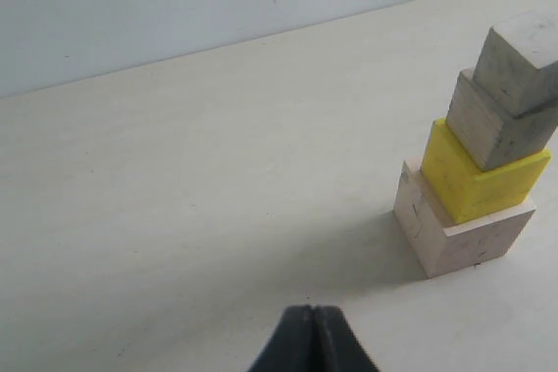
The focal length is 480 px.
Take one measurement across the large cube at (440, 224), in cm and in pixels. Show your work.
Physical span: about 10.7 cm
Edges: (394, 208), (508, 248)
Span in pixels = sqrt((508 - 394)^2 + (248 - 208)^2) = 121 px
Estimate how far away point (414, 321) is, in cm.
41.7
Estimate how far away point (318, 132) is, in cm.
54.0
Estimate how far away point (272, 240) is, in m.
0.465
